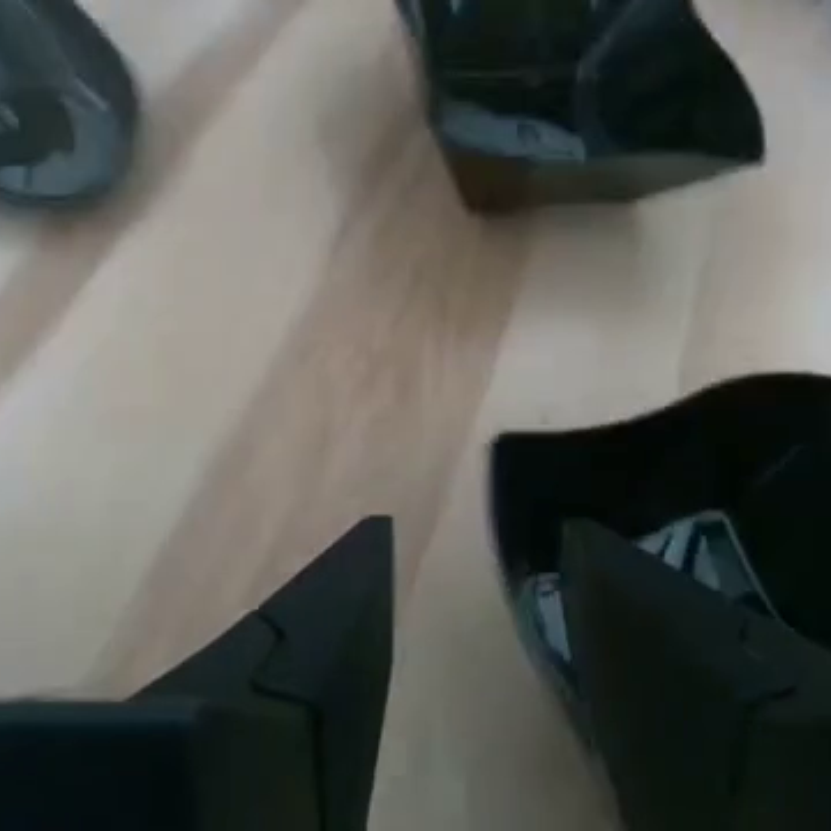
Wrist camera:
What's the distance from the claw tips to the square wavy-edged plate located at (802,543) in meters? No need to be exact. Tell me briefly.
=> Looks like 0.07 m.
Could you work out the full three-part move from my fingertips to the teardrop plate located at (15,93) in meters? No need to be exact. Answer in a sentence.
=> It needs 0.10 m left, 0.07 m up and 0.09 m forward.
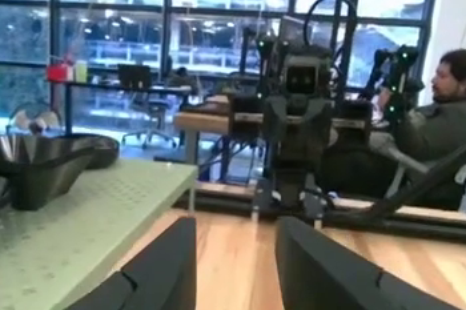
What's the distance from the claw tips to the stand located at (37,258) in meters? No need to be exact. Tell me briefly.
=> Looks like 0.17 m.
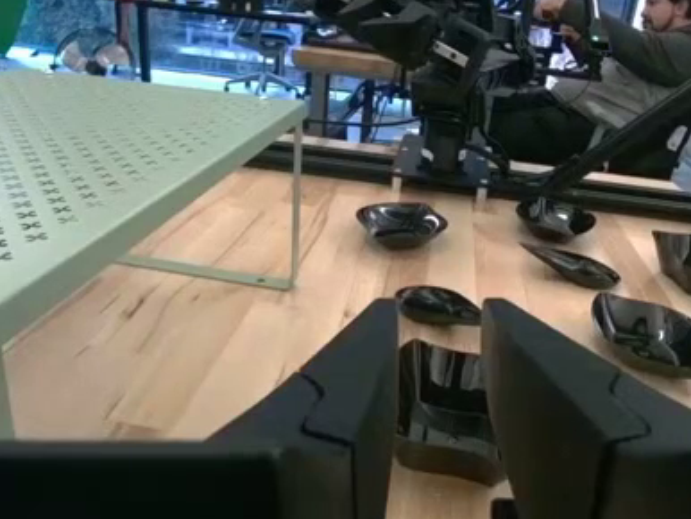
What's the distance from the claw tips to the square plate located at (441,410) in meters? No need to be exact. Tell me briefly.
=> Looks like 0.25 m.
